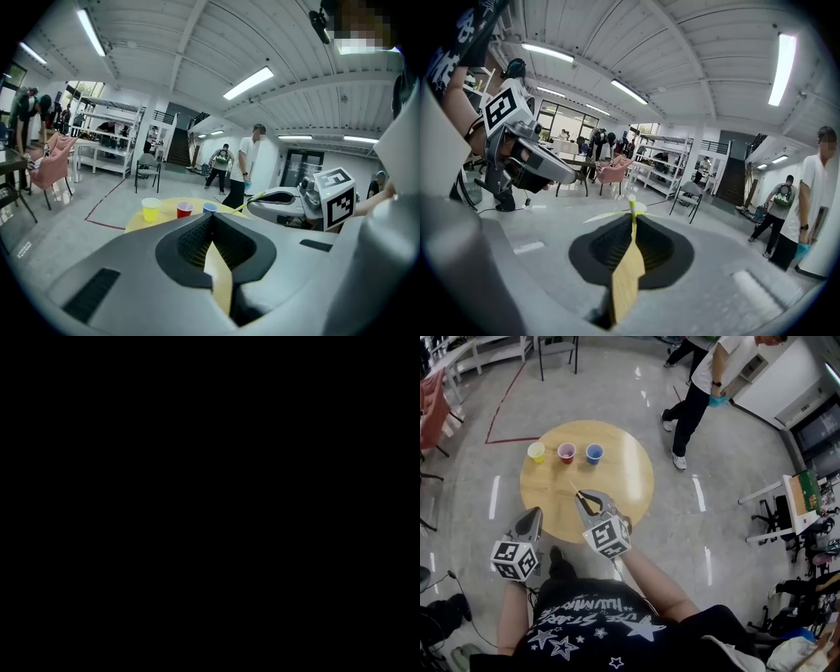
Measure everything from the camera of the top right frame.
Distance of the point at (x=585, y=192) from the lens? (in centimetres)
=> 195.9
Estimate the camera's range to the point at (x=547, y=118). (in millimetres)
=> 4347
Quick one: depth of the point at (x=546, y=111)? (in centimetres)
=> 418.9
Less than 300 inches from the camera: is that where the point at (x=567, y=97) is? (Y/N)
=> Y.
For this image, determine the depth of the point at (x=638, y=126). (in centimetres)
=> 566.8
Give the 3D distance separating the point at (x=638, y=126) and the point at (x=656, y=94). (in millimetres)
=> 3005
